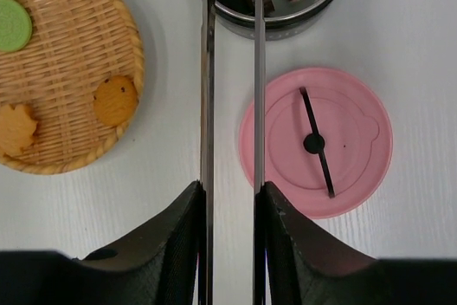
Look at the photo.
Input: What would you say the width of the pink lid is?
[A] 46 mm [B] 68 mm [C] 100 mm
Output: C
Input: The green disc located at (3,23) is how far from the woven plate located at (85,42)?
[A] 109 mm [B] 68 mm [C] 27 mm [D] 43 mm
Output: B
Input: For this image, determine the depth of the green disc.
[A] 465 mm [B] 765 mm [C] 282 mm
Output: C
